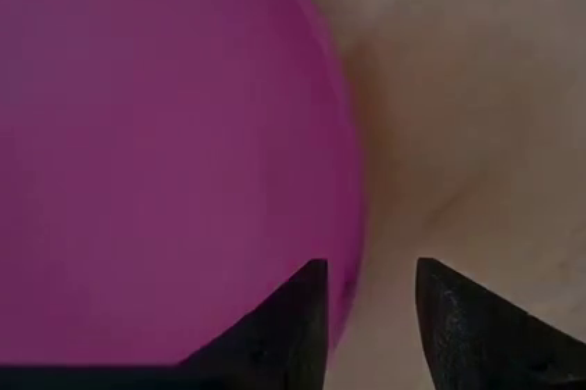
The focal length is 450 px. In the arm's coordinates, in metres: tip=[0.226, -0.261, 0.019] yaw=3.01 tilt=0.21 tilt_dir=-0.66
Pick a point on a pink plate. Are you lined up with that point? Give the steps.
Pink plate: pixel (125, 163)
Spot straight below the gripper: (386, 247)
Offset right in the image ≈ -0.085 m
Offset up in the image ≈ 0.023 m
Image right, in the arm's axes = (cos(yaw), sin(yaw)) = (cos(3.01), sin(3.01)) = (-0.991, 0.131)
Image up, in the arm's axes = (-sin(yaw), cos(yaw)) = (-0.131, -0.991)
Move = offset right · image right + offset up · image up = -0.085 · (-0.991, 0.131) + 0.023 · (-0.131, -0.991) = (0.081, -0.034) m
New position = tip + move = (0.226, -0.261) + (0.081, -0.034) = (0.307, -0.295) m
Length of the move = √(0.081² + (-0.034)²) = 0.088 m
Lined up (within 0.02 m)? 0.088 ≥ 0.02, so no
